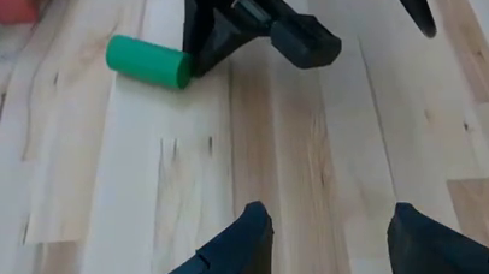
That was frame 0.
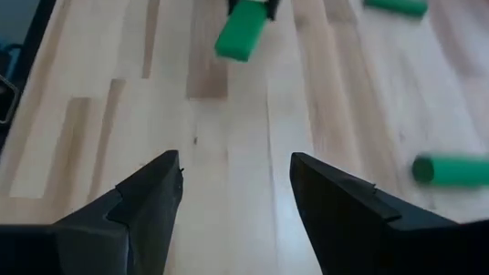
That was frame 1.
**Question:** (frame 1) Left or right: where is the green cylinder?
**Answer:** right

